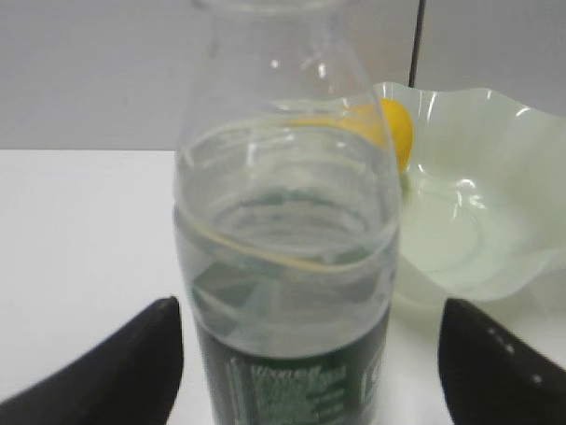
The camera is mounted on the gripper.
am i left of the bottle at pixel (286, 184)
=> no
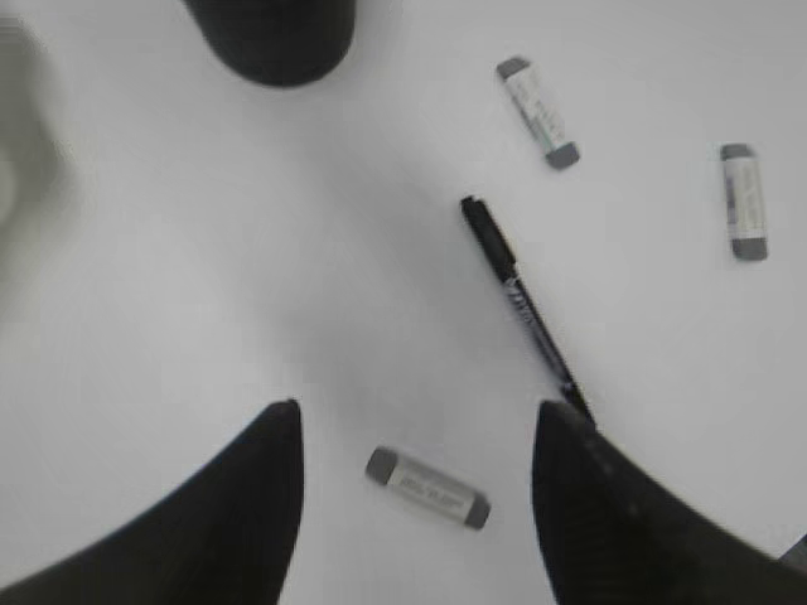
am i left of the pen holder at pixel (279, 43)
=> no
